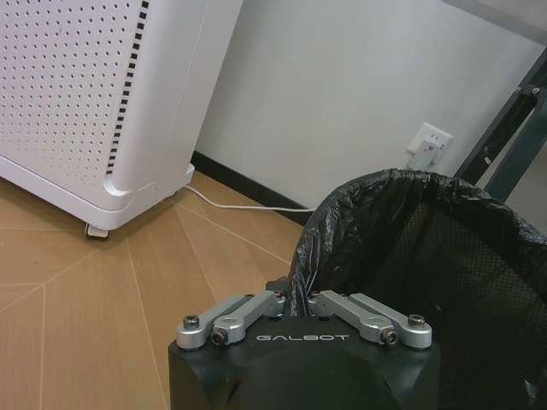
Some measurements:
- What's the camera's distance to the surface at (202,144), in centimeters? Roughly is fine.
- 106 centimeters
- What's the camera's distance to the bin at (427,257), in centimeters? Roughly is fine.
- 26 centimeters
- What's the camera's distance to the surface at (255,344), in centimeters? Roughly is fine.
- 14 centimeters
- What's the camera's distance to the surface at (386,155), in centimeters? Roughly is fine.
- 93 centimeters
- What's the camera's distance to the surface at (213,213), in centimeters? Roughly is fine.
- 92 centimeters
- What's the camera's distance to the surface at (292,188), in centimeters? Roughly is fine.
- 104 centimeters
